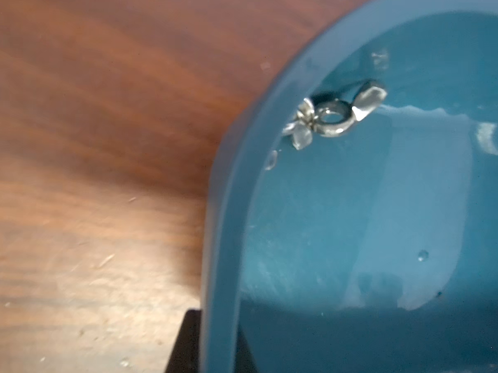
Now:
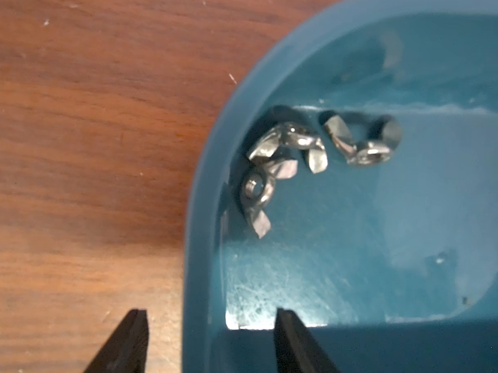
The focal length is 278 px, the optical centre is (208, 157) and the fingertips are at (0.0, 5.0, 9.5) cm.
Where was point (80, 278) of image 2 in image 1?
[88, 221]
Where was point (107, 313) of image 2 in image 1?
[108, 259]
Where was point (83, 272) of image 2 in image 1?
[92, 216]
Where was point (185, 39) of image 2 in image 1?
[235, 19]
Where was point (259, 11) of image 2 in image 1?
[300, 12]
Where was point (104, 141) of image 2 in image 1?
[140, 95]
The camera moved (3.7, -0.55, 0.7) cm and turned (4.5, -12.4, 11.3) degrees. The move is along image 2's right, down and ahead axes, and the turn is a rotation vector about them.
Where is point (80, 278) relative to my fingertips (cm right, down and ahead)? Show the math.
Same point in image 1: (88, 221)
Lens distortion: small
With the camera's turn undone = (88, 221) rotated by (-4.5, 12.4, -11.3) degrees = (168, 256)
Disparity in x = 168 − 80 = 88 px
Pixels from centre = 168 − 208 = -40 px
Depth = (focal length × move right − pixels from centre × move ahead) ÷ disparity = (278 × 3.7 − (-40) × 0.7) ÷ 88 = (1028.6 − (-28)) ÷ 88 = 1056.6 ÷ 88 = 12.0 cm
Right of the camera ≈ -5.5 cm
Down from the camera ≈ 4.9 cm
From the fingertips = (right, down, depth) − fingertips = (-5.5, 4.9, 12.0) − (0.0, 5.0, 9.5) = (-5.5, -0.1, 2.5) cm
Is that point where the fingertips would close? no
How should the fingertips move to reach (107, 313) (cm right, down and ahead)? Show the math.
Same point in image 1: (108, 259)
Lens distortion: small
With the camera's turn undone = (108, 259) rotated by (-4.5, 12.4, -11.3) degrees = (193, 291)
Disparity in x = 193 − 107 = 86 px
Pixels from centre = 193 − 208 = -15 px
Depth = (focal length × move right − pixels from centre × move ahead) ÷ disparity = (278 × 3.7 − (-15) × 0.7) ÷ 86 = (1028.6 − (-10.5)) ÷ 86 = 1039.1 ÷ 86 = 12.1 cm
Right of the camera ≈ -4.4 cm
Down from the camera ≈ 6.4 cm
From the fingertips = (right, down, depth) − fingertips = (-4.4, 6.4, 12.1) − (0.0, 5.0, 9.5) = (-4.4, 1.4, 2.6) cm
Is that point where the fingertips would close? no
